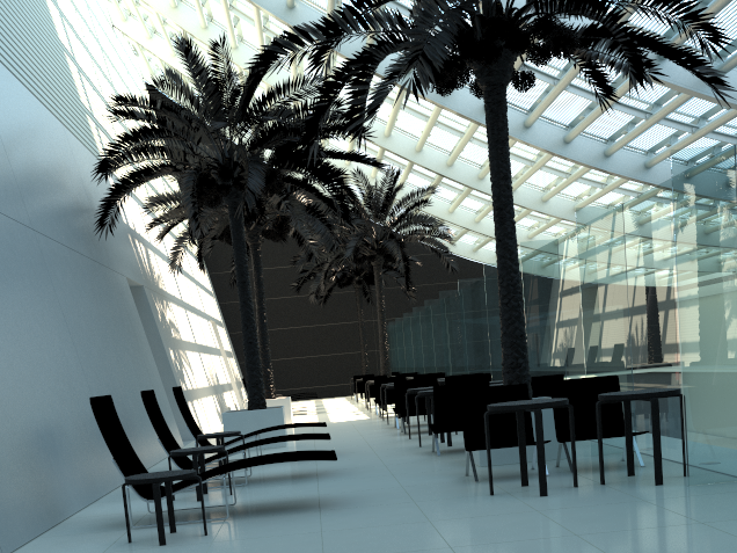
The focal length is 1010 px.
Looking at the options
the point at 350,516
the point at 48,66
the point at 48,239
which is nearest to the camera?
the point at 350,516

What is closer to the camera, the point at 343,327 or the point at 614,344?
the point at 614,344

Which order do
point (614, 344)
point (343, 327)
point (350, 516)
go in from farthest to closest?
1. point (343, 327)
2. point (614, 344)
3. point (350, 516)

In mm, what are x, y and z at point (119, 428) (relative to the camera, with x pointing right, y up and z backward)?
(-2290, -1375, -9190)

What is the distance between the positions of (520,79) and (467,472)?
470cm

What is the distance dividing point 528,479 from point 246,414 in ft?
25.5

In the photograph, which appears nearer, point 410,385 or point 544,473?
point 544,473

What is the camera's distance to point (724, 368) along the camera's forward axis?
8.17m

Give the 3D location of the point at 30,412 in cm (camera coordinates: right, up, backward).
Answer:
(-324, -128, -960)

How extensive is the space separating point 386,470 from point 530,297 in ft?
12.1

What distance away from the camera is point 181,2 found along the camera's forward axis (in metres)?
29.6

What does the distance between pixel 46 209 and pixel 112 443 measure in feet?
20.1

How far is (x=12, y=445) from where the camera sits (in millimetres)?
8657

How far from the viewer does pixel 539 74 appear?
2074cm

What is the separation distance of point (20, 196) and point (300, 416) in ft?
49.7

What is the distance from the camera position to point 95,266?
16.1m

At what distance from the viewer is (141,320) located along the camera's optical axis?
20742 millimetres

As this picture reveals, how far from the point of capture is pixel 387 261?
31.1m

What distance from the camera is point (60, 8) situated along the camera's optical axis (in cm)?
2316

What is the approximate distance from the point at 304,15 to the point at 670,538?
1922 centimetres

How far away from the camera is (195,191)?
1546 centimetres

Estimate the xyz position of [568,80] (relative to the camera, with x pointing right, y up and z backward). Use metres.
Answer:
(3.70, 3.52, -20.01)

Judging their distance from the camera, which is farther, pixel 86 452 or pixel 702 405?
pixel 86 452
